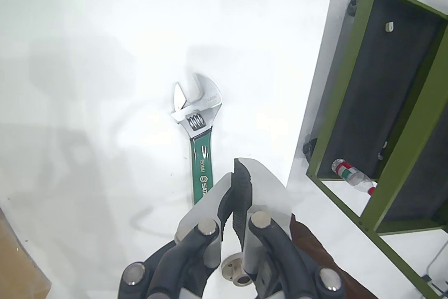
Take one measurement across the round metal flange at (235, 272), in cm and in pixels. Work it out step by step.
Actual size: about 4.3 cm
Opposite edges: (230, 256), (240, 286)
Size in the image = sqrt((240 - 230)^2 + (286 - 256)^2) = 32 px
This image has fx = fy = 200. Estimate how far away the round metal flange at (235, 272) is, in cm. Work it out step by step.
Distance from the camera = focal length * actual size / size in the image = 200 * 4.3 / 32 = 26.9 cm
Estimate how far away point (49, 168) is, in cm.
16.9
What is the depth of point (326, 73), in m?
0.752
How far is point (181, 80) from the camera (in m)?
0.152
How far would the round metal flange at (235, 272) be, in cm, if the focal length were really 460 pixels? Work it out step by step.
Distance from the camera = focal length * actual size / size in the image = 460 * 4.3 / 32 = 61.8 cm
